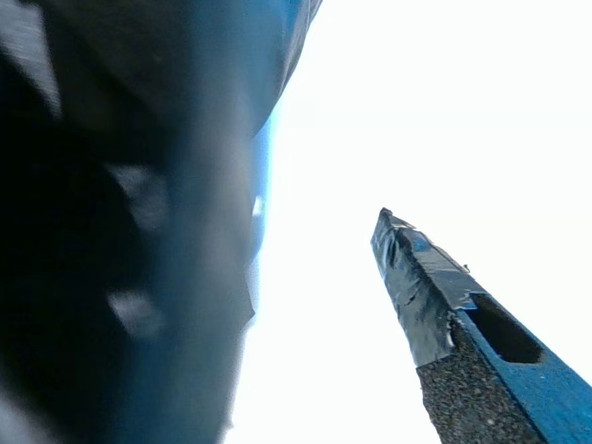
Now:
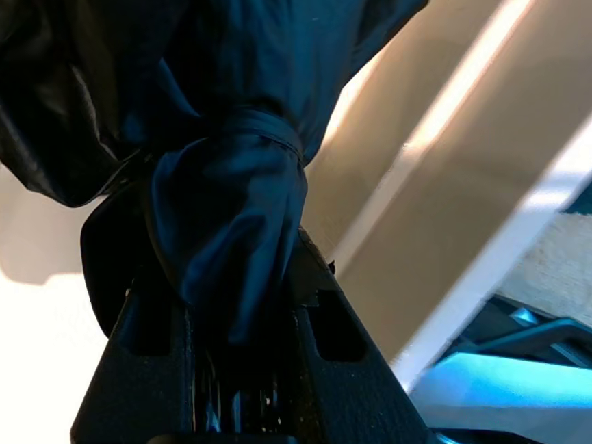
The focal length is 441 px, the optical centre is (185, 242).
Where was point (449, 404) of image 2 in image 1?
out of view
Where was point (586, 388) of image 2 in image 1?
out of view
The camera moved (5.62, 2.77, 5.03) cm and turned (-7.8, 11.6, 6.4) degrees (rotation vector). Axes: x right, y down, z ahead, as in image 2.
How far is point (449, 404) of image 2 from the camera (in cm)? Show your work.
Same point in image 1: out of view, so can't triangulate
Estimated depth ≈ 44.2 cm
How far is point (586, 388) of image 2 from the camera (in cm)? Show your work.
Same point in image 1: out of view, so can't triangulate
Estimated depth ≈ 45.2 cm
